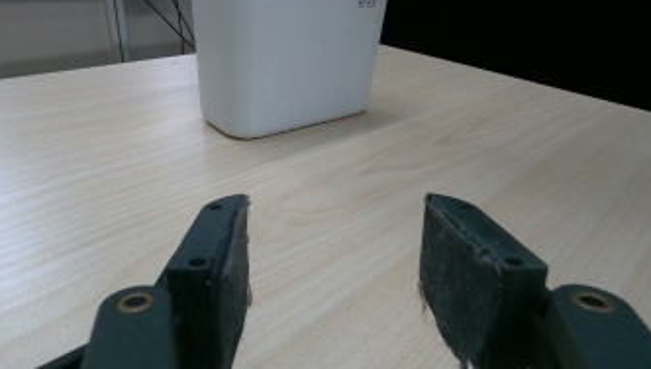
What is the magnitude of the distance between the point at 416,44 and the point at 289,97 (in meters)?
0.601

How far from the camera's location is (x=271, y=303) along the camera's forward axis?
175 millimetres

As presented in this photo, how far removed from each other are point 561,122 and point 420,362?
340mm

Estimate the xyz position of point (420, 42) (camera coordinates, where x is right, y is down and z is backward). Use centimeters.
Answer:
(18.2, -27.3, -83.6)

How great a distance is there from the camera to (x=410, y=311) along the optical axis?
0.180m

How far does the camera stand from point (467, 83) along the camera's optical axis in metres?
0.507

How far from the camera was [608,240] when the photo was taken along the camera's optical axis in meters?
0.243

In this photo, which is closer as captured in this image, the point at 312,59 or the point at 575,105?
the point at 312,59

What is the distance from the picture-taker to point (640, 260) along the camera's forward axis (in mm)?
229

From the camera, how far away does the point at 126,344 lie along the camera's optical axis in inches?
2.28

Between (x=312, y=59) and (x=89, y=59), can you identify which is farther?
(x=89, y=59)

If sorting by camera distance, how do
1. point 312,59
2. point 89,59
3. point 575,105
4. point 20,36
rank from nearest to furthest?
point 312,59, point 575,105, point 20,36, point 89,59

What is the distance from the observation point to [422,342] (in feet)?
0.544

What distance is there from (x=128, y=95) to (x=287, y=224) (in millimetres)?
243

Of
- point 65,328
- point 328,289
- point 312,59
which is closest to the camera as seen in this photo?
point 65,328

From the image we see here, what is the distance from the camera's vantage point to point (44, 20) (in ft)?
4.470

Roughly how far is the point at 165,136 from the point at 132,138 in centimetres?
2.3

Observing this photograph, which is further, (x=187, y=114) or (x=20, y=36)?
(x=20, y=36)

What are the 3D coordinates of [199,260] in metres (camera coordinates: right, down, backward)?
(-0.022, 0.013, -0.074)

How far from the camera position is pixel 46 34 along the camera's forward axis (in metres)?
1.379

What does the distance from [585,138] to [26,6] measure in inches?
62.70

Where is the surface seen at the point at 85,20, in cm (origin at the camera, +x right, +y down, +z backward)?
(-84.2, -57.4, -145.3)

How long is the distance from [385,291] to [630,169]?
25.6 cm
